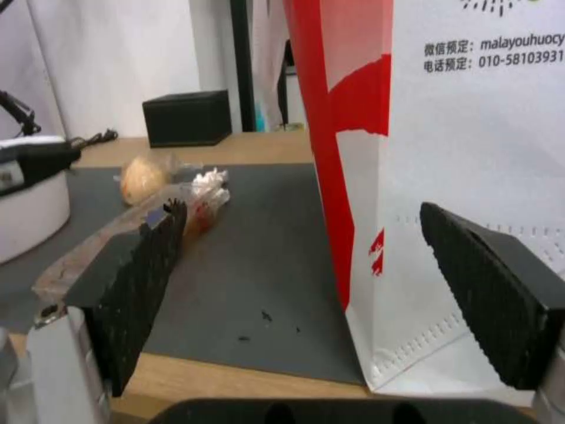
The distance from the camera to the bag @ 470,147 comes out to 146 millimeters.
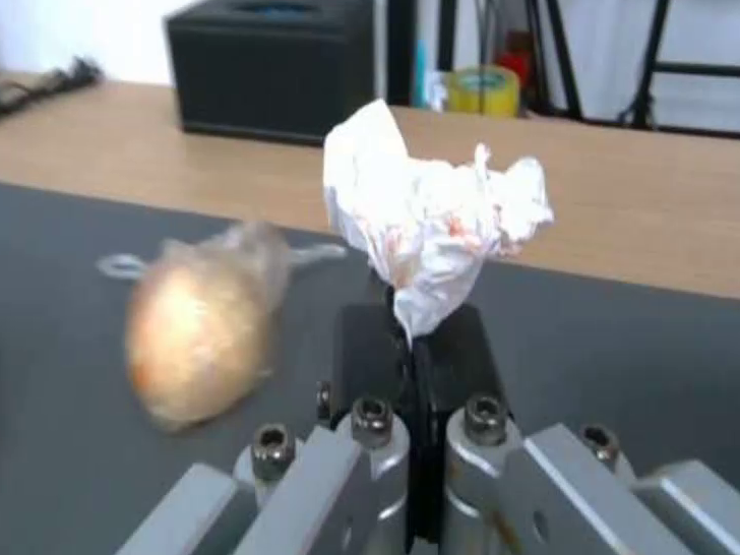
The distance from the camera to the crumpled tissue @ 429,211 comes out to 112 millimeters.
